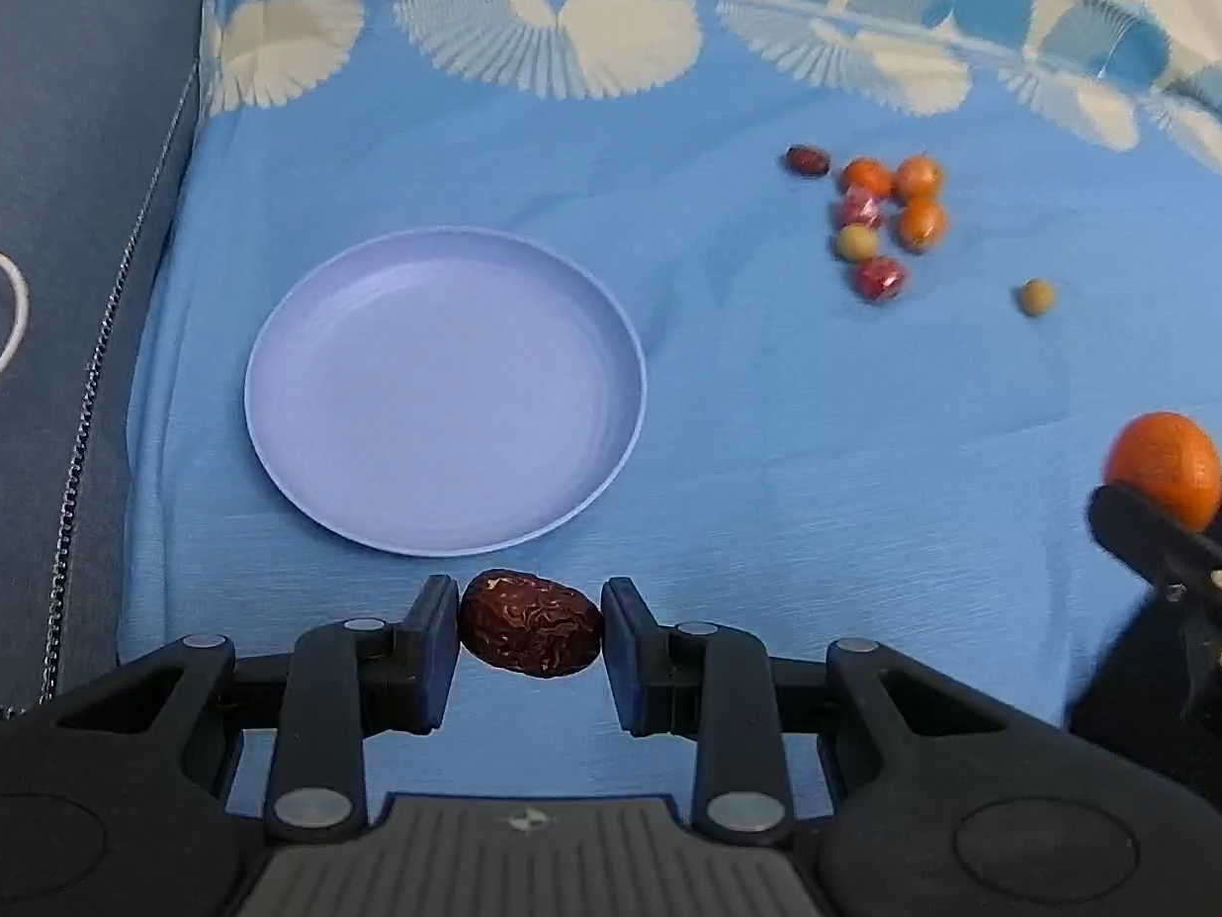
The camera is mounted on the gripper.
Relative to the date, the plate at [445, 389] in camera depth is farther.
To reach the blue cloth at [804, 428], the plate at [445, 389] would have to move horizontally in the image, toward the right.
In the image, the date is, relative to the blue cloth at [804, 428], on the left.
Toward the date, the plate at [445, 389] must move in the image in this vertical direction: down.
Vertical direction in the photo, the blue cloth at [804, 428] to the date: down.
